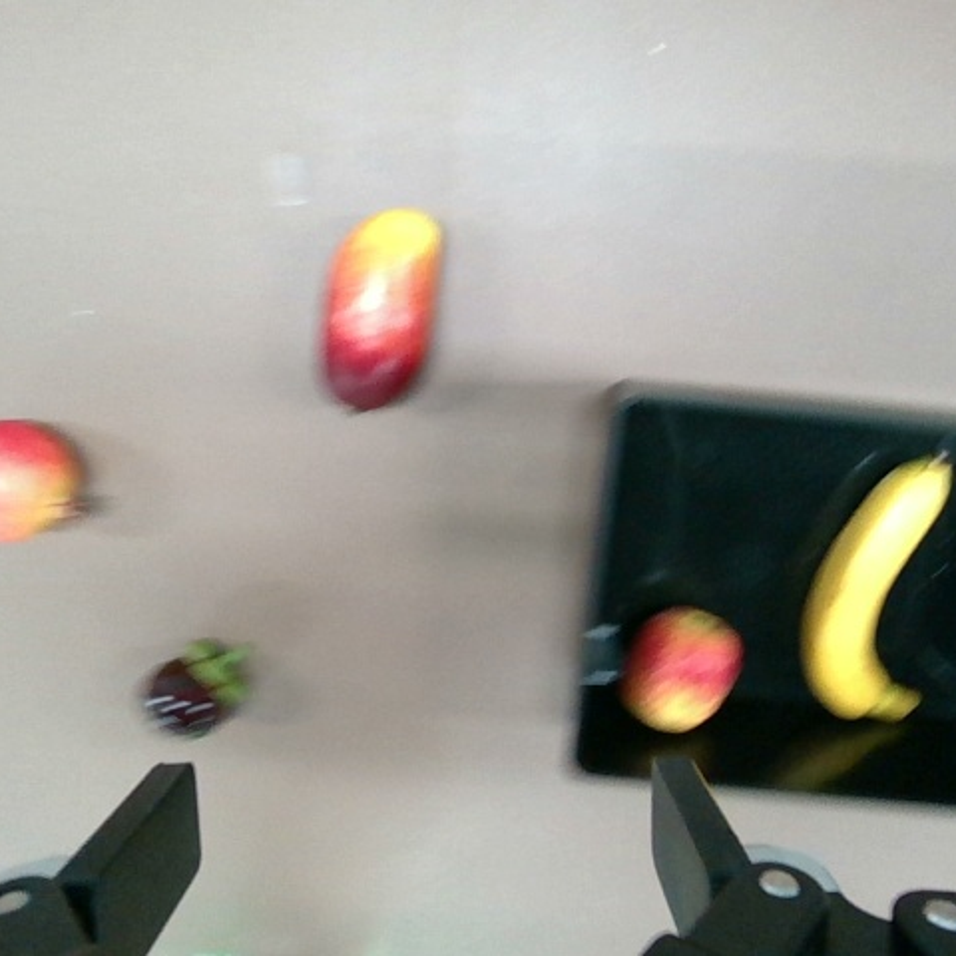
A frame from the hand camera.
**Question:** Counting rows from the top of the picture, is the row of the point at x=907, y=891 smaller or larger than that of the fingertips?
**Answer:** The row number is larger for the point at x=907, y=891.

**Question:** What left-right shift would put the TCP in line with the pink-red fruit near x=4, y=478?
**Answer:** I'd say 11 in left.

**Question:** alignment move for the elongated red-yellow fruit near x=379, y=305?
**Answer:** Go 2 in left and 6 in up.

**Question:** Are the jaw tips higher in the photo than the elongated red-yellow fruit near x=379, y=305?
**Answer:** No.

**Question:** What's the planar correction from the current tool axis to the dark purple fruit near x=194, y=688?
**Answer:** It's 7 in left and 4 in down in the gripper's frame.

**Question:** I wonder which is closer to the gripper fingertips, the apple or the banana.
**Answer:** It's the apple.

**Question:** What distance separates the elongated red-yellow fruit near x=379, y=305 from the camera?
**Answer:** 17 in.

